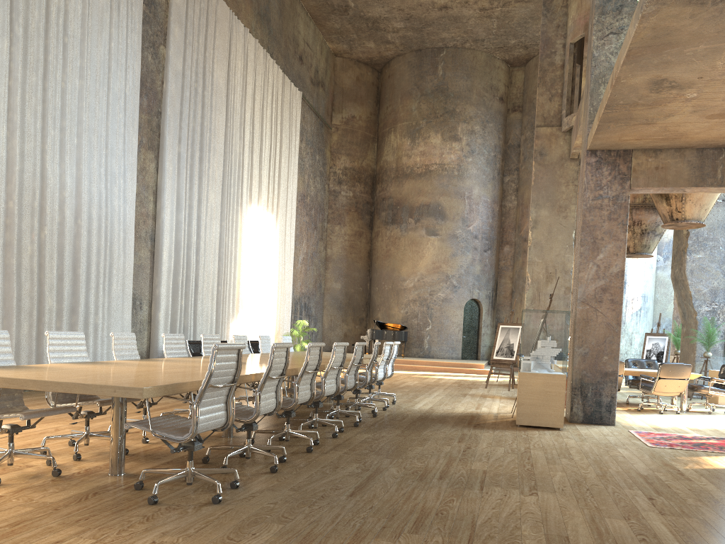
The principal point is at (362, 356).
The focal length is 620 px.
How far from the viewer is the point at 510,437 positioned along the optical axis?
23.9ft

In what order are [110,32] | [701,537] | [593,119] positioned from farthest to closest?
1. [110,32]
2. [593,119]
3. [701,537]

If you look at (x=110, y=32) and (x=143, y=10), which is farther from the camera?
(x=143, y=10)

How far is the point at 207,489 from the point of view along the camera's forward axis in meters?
4.29

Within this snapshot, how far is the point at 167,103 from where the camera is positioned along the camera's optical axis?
1246 centimetres

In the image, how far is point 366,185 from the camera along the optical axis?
2456 cm

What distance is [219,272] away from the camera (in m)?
15.0

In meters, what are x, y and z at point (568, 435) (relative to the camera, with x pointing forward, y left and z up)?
(7.61, -2.51, -0.98)

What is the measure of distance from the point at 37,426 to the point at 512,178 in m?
21.0

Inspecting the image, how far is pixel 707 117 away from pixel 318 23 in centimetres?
1712

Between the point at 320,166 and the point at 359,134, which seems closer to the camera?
the point at 320,166

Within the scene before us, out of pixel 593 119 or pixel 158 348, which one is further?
pixel 158 348

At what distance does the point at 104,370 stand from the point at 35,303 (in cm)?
559

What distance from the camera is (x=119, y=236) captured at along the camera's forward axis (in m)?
11.2

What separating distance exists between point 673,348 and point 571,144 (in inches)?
283

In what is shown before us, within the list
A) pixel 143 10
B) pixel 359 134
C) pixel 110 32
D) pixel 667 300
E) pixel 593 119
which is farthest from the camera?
pixel 359 134

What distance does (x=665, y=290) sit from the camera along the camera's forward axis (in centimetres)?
2269

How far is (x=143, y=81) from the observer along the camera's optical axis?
11881 mm

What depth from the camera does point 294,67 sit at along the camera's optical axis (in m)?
19.5

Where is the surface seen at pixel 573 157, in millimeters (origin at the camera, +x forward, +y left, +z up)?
(15286, -5175, 4876)

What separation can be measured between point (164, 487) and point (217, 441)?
181 cm

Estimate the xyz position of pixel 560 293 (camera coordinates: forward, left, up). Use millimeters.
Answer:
(15504, -4931, 1559)

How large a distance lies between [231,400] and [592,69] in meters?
7.40
